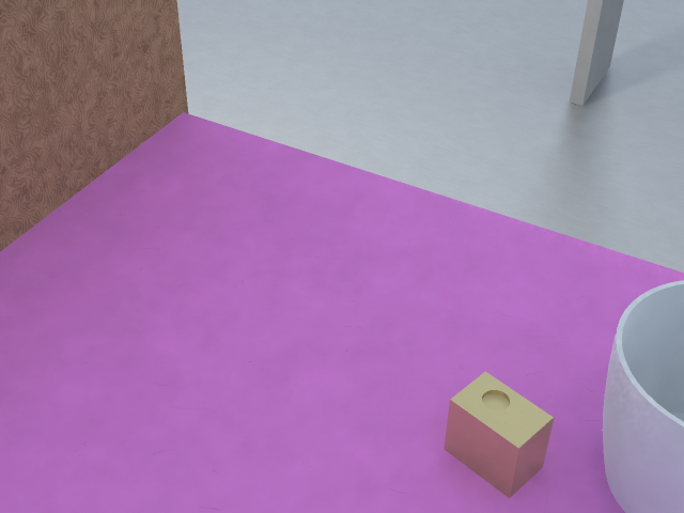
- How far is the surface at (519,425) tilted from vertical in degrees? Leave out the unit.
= 90
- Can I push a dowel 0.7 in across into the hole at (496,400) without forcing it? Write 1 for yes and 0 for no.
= 1
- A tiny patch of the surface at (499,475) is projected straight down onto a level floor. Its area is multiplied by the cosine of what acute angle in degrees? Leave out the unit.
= 90
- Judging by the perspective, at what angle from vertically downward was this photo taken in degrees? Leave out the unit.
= 50
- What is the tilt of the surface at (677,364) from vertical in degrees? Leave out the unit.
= 9
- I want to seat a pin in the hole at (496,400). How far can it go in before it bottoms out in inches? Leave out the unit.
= 0.2
